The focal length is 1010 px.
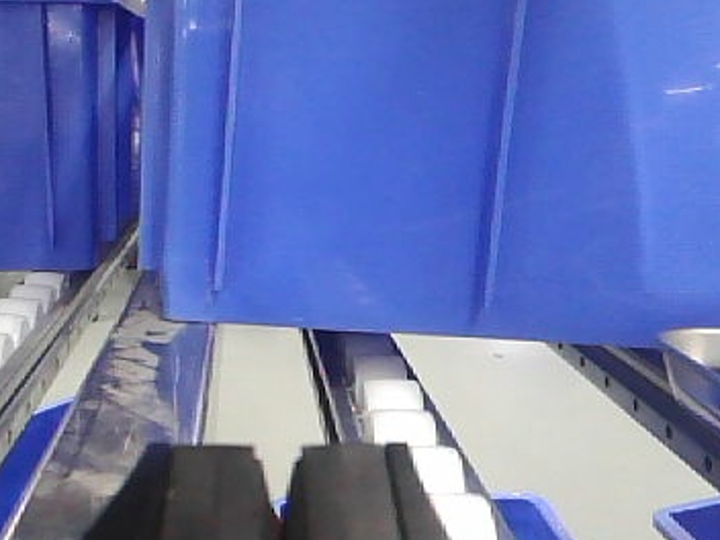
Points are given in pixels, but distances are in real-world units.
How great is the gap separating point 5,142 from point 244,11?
0.27 metres

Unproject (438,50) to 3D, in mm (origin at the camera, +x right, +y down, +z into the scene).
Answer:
(28, -79, 363)

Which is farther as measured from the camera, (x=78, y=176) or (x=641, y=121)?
(x=78, y=176)

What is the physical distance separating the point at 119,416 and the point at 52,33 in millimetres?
316

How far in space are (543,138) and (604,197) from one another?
34mm

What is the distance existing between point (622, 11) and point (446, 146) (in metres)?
0.08

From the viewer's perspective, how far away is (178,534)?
3.53 inches

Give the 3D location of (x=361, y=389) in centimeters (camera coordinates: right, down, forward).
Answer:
(0.0, 4.5, 38.9)

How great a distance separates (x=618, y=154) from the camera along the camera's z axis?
0.39 metres

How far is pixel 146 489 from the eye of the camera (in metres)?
0.10

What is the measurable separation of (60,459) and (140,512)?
220 mm

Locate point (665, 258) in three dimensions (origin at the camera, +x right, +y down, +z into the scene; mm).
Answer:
(116, -5, 401)

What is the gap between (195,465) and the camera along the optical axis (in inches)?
3.97

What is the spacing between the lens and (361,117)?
0.36m

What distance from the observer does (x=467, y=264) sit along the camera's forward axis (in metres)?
0.39

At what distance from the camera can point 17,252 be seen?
577mm

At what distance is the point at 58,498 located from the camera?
0.27 meters

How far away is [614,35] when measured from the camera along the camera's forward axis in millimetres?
372

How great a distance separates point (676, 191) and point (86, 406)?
23.0 centimetres

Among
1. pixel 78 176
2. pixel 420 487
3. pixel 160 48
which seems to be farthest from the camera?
pixel 78 176

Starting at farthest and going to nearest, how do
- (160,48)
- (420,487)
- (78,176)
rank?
1. (78,176)
2. (160,48)
3. (420,487)

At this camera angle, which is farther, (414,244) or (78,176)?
(78,176)
